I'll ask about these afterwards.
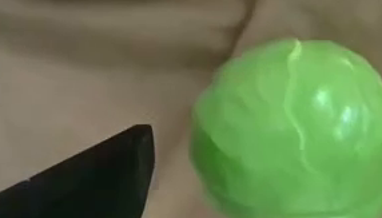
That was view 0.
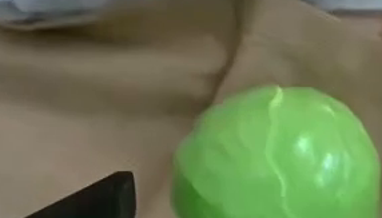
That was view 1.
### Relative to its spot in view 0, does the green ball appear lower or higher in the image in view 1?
lower

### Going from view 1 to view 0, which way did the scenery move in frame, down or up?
up

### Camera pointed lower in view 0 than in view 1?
yes

